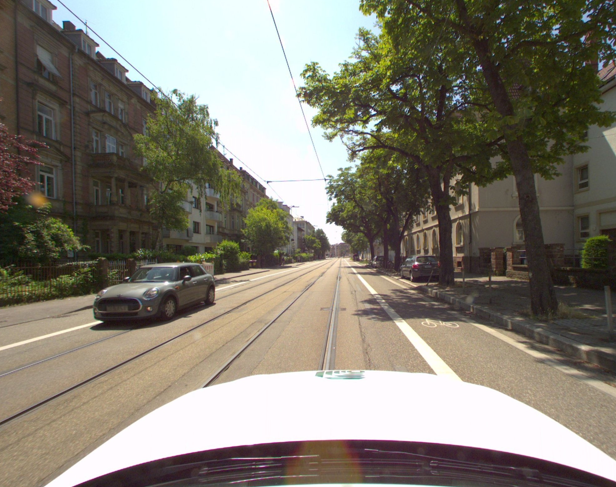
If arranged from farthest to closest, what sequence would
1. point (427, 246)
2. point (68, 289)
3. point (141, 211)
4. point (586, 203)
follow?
1. point (427, 246)
2. point (141, 211)
3. point (586, 203)
4. point (68, 289)

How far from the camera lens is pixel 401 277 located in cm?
1900

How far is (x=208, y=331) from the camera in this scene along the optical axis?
650 centimetres

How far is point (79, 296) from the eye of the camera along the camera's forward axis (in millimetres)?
13691

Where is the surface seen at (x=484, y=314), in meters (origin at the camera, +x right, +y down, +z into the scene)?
(4.57, 1.82, 7.39)

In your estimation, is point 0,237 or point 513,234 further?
point 513,234

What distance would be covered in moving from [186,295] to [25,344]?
10.9 ft

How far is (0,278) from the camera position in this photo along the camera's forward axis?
36.5ft

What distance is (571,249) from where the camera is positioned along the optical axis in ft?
57.7

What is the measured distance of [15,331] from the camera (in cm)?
788

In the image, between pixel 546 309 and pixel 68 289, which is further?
pixel 68 289

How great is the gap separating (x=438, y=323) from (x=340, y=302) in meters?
3.69

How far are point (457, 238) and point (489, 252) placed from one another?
434cm

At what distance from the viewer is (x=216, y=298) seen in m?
11.0

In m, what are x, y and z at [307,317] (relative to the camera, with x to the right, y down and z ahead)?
(0.03, 1.82, 7.50)

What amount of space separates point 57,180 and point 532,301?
2517cm

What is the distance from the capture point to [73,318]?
31.0ft

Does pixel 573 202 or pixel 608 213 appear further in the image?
pixel 573 202

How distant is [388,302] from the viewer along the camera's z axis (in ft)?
31.0

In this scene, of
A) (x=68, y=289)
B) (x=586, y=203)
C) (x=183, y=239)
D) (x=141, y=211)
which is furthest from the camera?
(x=183, y=239)

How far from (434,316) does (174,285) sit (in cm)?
691

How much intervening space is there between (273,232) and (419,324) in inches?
1654

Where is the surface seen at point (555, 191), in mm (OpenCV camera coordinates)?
(15601, -3208, 17851)
